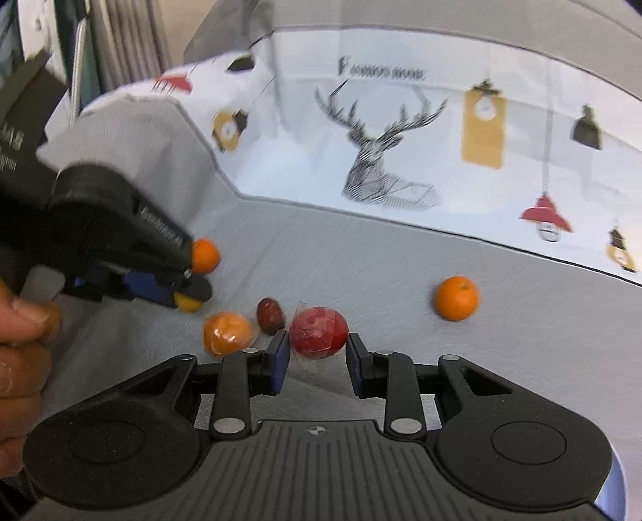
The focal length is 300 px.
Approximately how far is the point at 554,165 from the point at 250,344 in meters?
0.437

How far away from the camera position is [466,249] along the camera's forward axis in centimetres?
29.7

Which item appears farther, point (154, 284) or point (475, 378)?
point (154, 284)

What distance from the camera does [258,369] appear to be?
0.317 ft

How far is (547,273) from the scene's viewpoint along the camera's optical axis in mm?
259

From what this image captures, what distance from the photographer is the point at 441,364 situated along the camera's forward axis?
8.7cm

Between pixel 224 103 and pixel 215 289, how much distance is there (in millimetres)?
254

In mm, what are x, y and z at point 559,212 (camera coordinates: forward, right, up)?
(301, 323, 76)

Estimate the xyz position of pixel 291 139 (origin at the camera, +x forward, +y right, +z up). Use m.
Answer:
(0.446, -0.042, 0.205)

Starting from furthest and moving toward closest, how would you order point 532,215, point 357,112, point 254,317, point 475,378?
point 357,112 > point 532,215 > point 254,317 > point 475,378

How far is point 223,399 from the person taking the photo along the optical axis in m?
0.067

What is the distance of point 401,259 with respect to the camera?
0.969 ft

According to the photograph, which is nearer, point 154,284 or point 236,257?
point 154,284

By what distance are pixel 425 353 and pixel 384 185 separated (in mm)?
232

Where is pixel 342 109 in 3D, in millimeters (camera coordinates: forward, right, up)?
(406, 37, 240)

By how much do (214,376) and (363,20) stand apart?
48.1 centimetres

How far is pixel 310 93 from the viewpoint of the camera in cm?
40.8

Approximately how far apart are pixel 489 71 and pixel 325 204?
312 mm

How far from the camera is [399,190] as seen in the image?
0.367 meters

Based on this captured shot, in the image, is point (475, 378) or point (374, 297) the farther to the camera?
point (374, 297)

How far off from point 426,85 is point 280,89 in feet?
0.745

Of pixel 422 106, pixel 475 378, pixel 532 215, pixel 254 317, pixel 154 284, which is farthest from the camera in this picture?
pixel 422 106

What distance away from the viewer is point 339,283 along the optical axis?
0.917 feet
